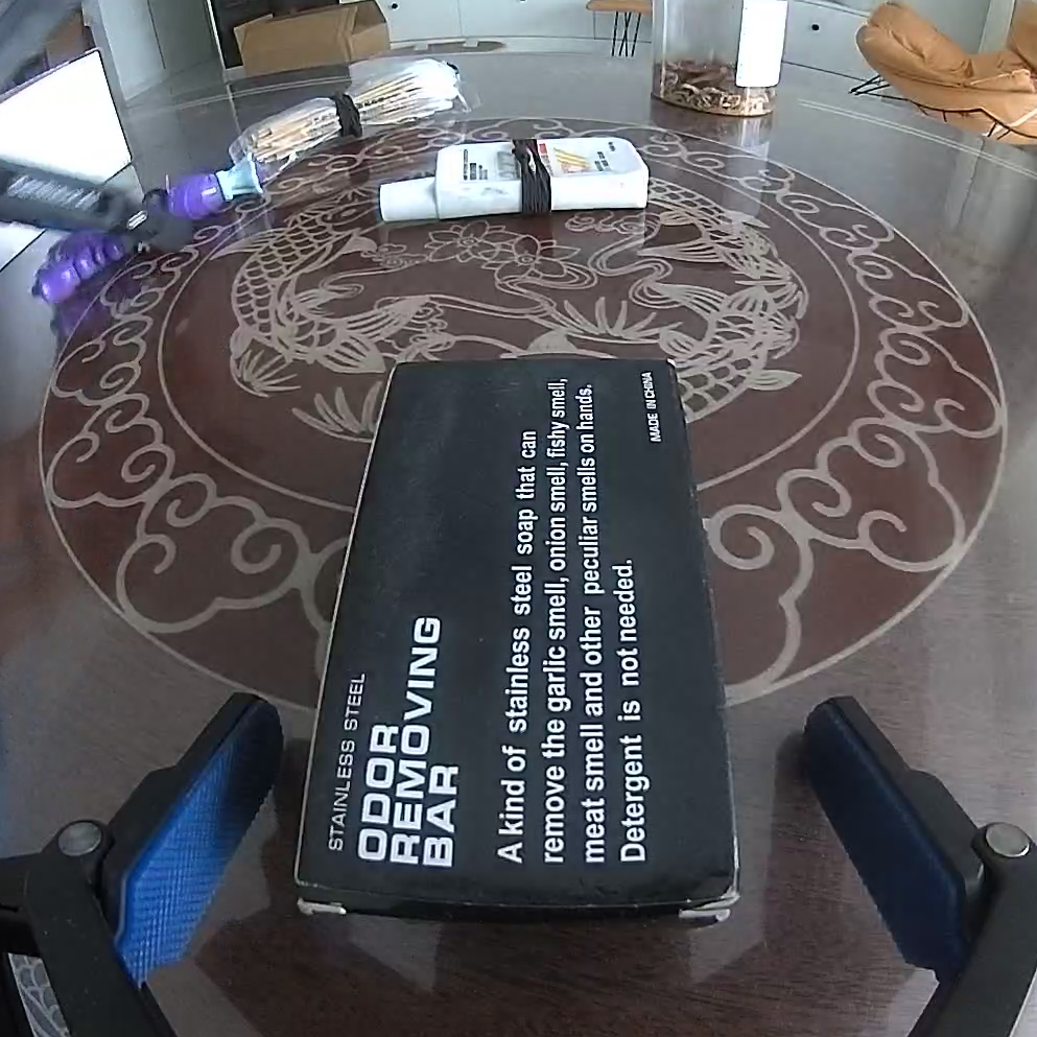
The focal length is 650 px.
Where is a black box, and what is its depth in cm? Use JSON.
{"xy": [526, 626], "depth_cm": 10.2}
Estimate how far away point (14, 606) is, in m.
0.14
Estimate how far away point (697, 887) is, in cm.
7.5
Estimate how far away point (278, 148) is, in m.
0.28
